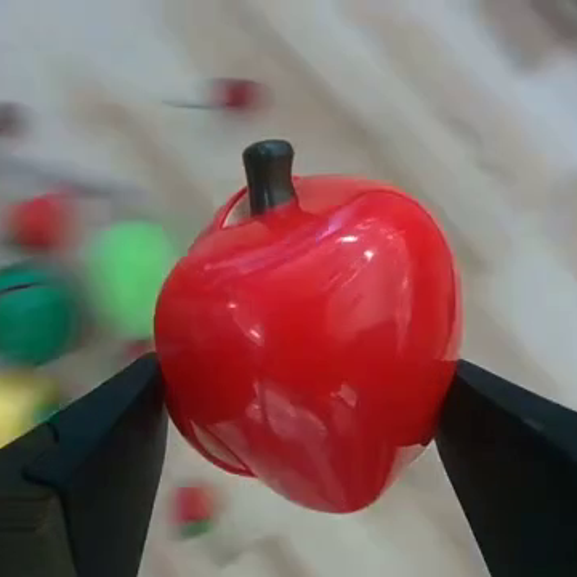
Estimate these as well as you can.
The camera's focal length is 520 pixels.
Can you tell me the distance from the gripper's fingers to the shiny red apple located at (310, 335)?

3.1 cm

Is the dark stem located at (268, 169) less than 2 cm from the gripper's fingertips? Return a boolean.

false

